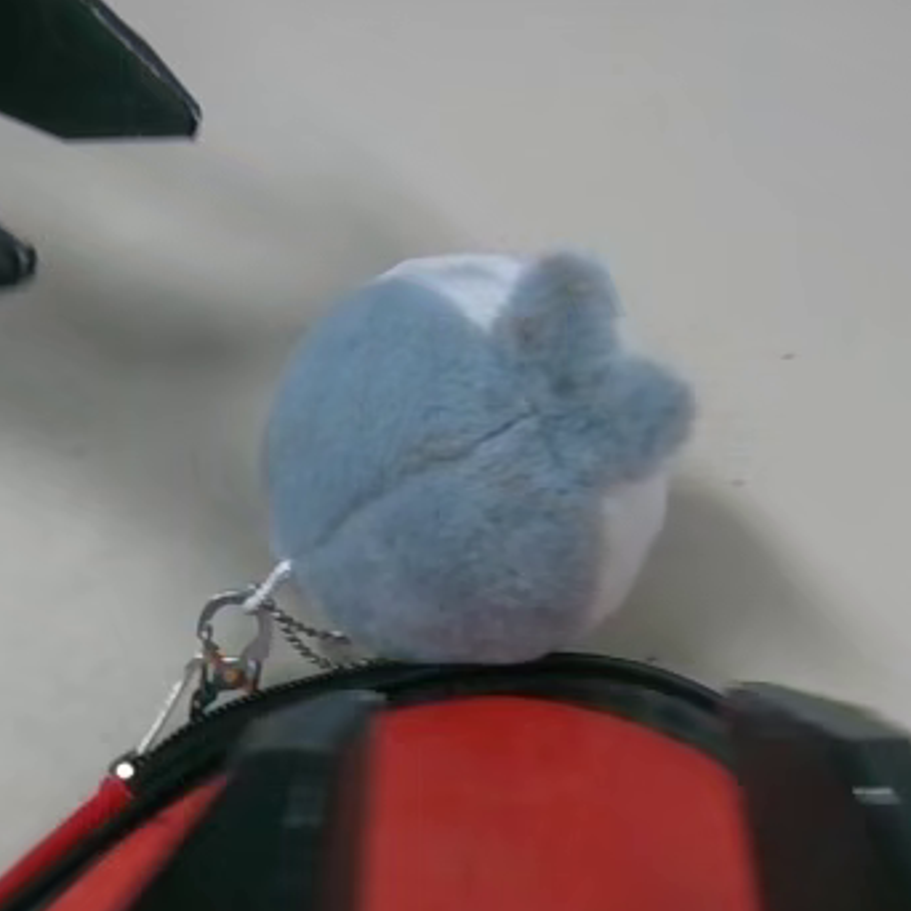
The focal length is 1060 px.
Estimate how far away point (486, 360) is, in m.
0.160
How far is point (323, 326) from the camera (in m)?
0.182
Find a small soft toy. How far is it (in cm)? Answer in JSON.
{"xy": [472, 443], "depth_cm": 16.1}
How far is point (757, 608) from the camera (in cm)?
22.0
